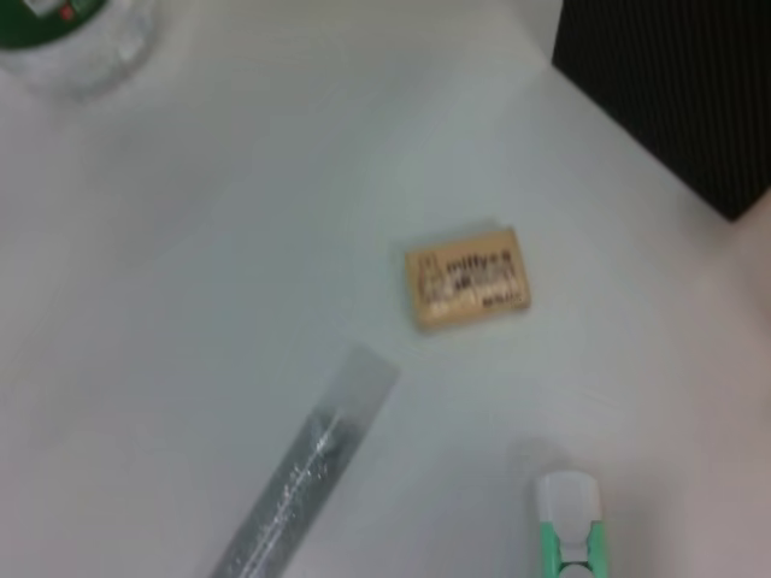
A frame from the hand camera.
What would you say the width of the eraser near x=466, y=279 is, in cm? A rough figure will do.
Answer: 2cm
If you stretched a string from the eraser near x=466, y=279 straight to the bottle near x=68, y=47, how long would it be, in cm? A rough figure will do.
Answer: 13cm
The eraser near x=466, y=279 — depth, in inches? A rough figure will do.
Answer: 8in
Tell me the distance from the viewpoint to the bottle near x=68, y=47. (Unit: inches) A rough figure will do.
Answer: 8in
